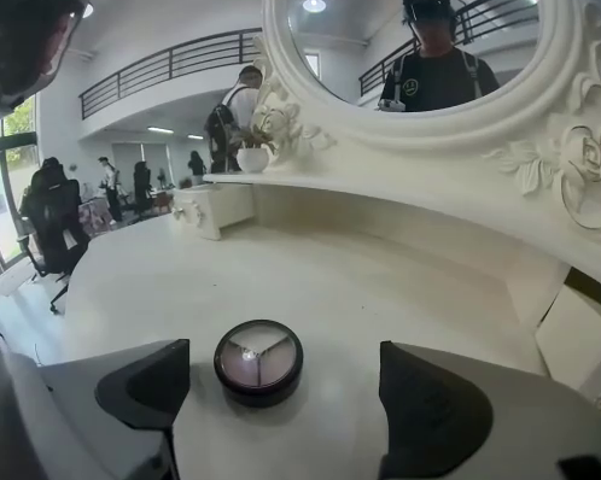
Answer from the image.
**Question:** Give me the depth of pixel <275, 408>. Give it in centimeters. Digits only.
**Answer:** 7.2

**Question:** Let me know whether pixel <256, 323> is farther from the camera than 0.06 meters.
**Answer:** yes

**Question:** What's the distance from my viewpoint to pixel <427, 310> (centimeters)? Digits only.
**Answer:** 13.7

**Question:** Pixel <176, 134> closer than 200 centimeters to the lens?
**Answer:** no

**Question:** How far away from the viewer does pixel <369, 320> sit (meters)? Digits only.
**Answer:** 0.131

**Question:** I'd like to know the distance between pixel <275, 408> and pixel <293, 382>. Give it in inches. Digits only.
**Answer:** 0.7

